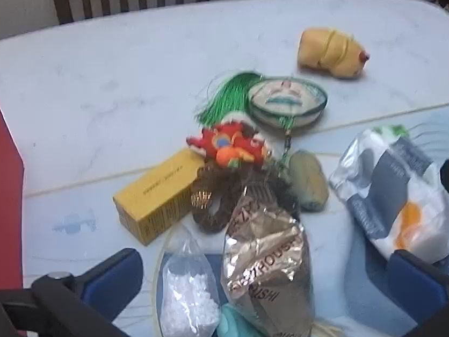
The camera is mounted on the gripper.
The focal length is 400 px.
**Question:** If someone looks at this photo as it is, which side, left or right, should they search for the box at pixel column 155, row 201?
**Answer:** Left.

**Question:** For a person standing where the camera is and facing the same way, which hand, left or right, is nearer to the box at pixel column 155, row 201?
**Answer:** Left.

